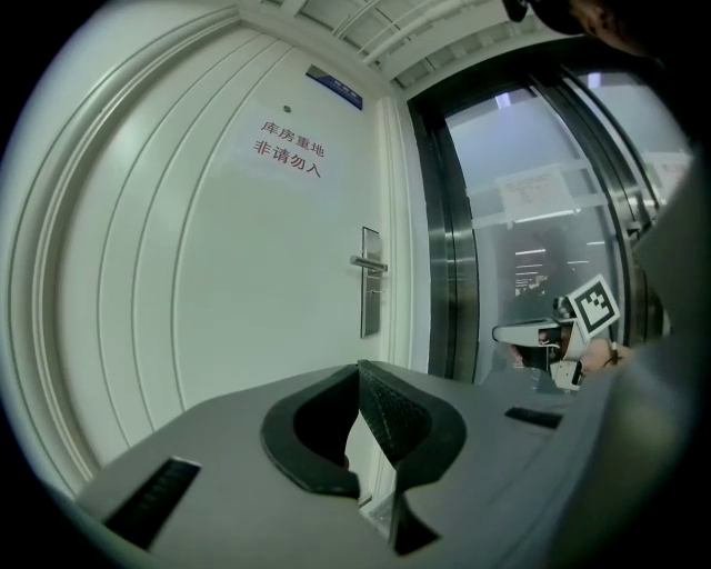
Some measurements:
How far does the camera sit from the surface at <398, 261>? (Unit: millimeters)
554
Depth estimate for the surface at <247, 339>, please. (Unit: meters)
0.277
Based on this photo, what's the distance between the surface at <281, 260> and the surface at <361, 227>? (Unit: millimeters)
273
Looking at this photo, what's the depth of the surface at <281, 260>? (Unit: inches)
13.3
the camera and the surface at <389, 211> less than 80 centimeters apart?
Yes
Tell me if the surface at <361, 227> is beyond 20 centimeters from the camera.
Yes
